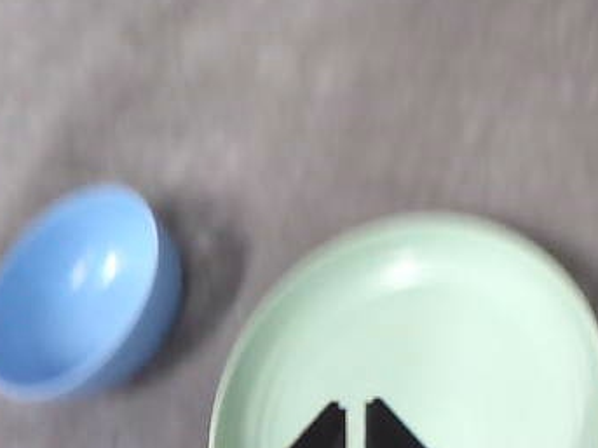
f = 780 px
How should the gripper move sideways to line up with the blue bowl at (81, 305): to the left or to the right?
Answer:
Left
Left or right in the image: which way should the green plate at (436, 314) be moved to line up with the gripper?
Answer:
Left
